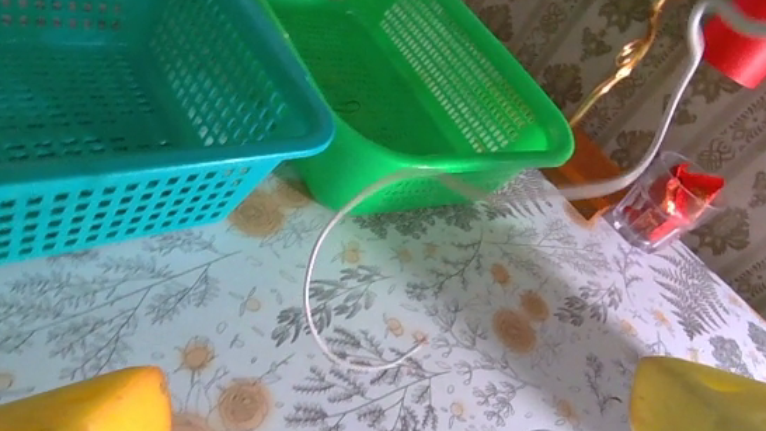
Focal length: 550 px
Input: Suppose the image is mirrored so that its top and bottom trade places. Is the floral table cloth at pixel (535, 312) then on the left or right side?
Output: right
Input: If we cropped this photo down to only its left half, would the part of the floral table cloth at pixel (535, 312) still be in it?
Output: no
